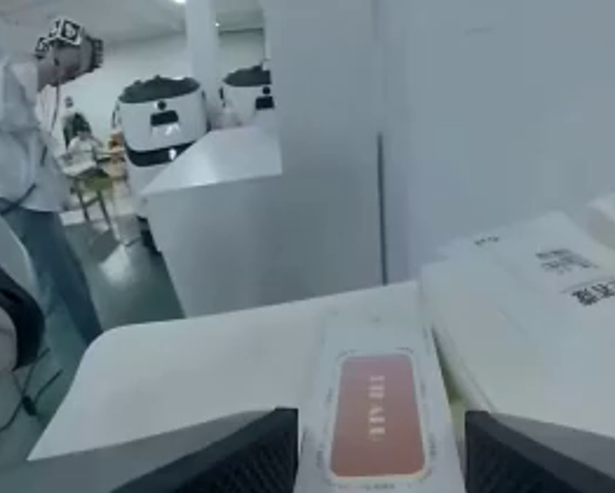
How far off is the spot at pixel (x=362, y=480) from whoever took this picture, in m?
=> 0.092 m
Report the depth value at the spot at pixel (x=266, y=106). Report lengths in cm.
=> 216.2 cm
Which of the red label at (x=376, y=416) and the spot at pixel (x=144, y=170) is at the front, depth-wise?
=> the red label at (x=376, y=416)
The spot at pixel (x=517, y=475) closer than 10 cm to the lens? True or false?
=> true
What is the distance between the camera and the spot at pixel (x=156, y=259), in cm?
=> 238.3 cm
